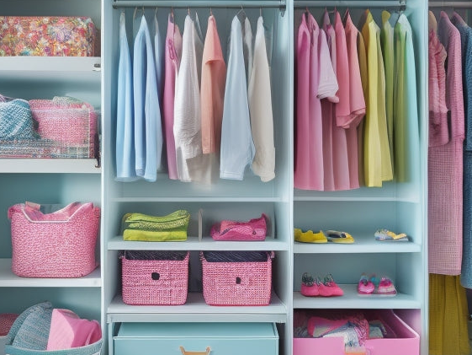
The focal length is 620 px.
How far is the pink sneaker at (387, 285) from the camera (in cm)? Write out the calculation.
Opposite edges: (376, 292), (397, 292)
Physical span across the line of sight ≈ 10.0 cm
Span in pixels = 397 - 376 = 21 px
Distance from the camera = focal length × physical span / span in pixels = 620 × 10.0 / 21 = 295.2 cm
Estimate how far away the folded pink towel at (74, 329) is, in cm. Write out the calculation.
Opposite edges: (48, 332), (101, 331)
Physical span across the line of sight ≈ 23.1 cm
Span in pixels = √((101 - 48)² + (332 - 331)²) = 53 px
Distance from the camera = focal length × physical span / span in pixels = 620 × 23.1 / 53 = 270.2 cm
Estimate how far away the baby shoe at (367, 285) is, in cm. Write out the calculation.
Opposite edges: (357, 285), (377, 285)
Physical span across the line of sight ≈ 9.3 cm
Span in pixels = 377 - 357 = 20 px
Distance from the camera = focal length × physical span / span in pixels = 620 × 9.3 / 20 = 288.3 cm
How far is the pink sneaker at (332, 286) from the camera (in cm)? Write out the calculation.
Opposite edges: (318, 292), (343, 292)
Physical span across the line of sight ≈ 11.8 cm
Span in pixels = 343 - 318 = 25 px
Distance from the camera = focal length × physical span / span in pixels = 620 × 11.8 / 25 = 292.6 cm
